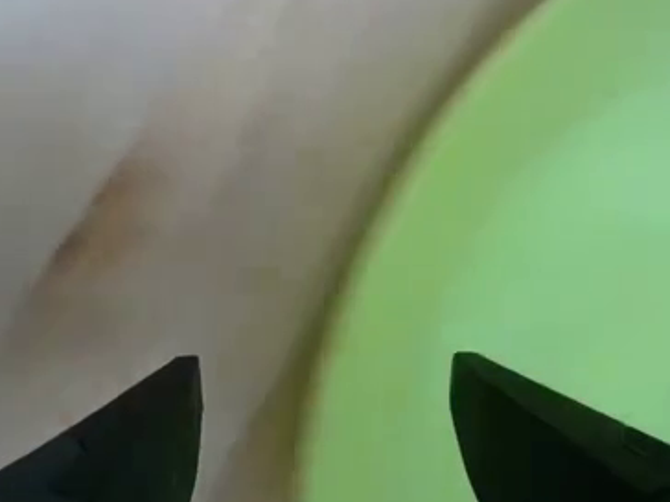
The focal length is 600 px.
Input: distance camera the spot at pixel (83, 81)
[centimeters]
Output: From the viewpoint of this photo, the spot at pixel (83, 81) is 10.5 cm away.
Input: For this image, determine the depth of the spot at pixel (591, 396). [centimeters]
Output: Along the camera's viewing axis, the spot at pixel (591, 396) is 18.6 cm out.
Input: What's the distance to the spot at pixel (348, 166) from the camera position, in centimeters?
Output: The camera's distance to the spot at pixel (348, 166) comes out to 13.9 cm.
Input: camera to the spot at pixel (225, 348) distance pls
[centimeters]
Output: Relative to the camera, the spot at pixel (225, 348) sits at a depth of 13.4 cm.
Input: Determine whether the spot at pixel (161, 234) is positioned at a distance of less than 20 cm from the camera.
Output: Yes
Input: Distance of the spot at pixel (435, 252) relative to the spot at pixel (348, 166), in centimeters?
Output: Straight-line distance, the spot at pixel (348, 166) to the spot at pixel (435, 252): 2.9 cm.
